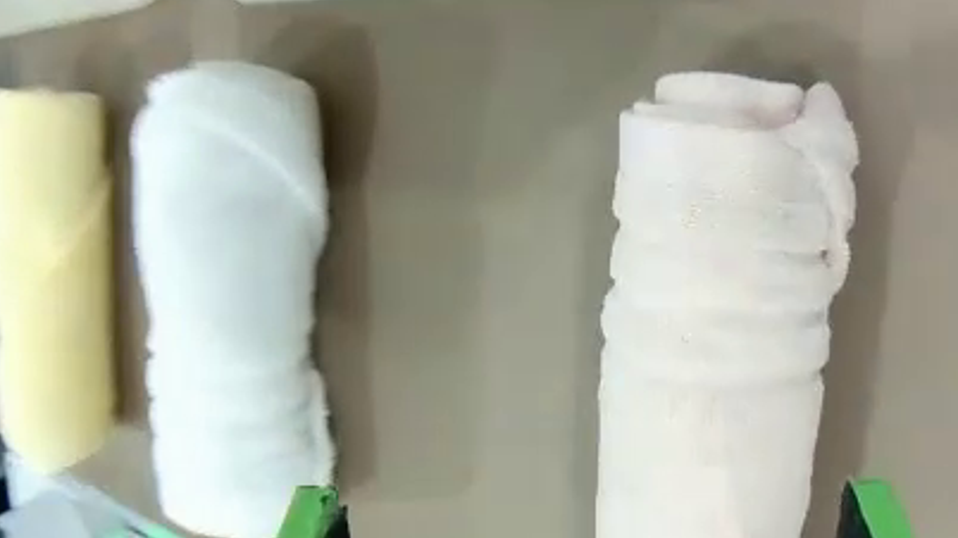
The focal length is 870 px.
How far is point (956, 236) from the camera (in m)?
0.276
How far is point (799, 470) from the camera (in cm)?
26.5
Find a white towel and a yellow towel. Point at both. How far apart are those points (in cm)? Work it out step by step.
White towel: at (735, 182), depth: about 24.3 cm
Yellow towel: at (41, 139), depth: about 40.1 cm
Difference across the image: about 35.0 cm
Depth difference = 40.1 - 24.3 = 15.8 cm
Straight-line distance = sqrt(difference across the image^2 + depth difference^2) = sqrt(35.0^2 + 15.8^2) = 38.4 cm
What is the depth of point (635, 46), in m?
0.313
